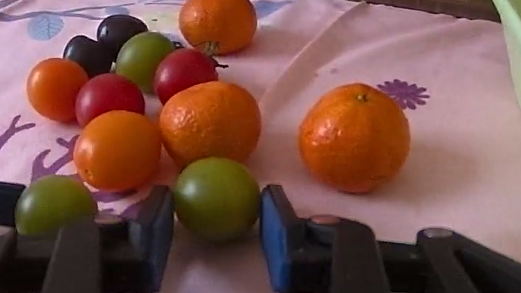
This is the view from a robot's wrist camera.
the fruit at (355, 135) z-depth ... 16.8 centimeters
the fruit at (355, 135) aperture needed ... 3.8 centimeters
